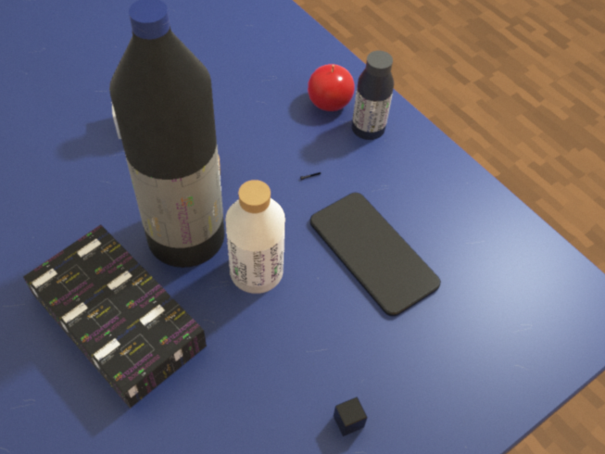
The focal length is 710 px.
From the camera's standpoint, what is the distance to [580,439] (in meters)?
1.59

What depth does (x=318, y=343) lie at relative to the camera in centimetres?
73.3

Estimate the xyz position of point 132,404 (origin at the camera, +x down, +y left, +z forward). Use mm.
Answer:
(172, 165, 681)

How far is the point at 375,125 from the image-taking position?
87.5 centimetres

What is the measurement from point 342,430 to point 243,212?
22.7cm

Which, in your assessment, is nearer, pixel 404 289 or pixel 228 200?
pixel 404 289

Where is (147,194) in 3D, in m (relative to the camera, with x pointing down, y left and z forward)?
(-0.032, 0.149, 0.678)

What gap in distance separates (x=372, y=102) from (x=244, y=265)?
265 mm

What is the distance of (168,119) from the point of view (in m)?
0.59

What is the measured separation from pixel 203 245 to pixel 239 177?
0.13 meters

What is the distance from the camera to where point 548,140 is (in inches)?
82.98

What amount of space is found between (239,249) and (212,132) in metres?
0.12

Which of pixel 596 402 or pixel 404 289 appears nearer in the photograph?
pixel 404 289

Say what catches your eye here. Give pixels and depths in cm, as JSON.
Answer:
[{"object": "block", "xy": [349, 416], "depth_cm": 65.9}, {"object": "bottle", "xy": [373, 96], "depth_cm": 83.5}]

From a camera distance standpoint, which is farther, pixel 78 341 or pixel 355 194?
pixel 355 194

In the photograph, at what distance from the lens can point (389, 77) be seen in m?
0.83

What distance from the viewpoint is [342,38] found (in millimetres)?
2332

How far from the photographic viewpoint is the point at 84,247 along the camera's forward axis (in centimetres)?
74.3
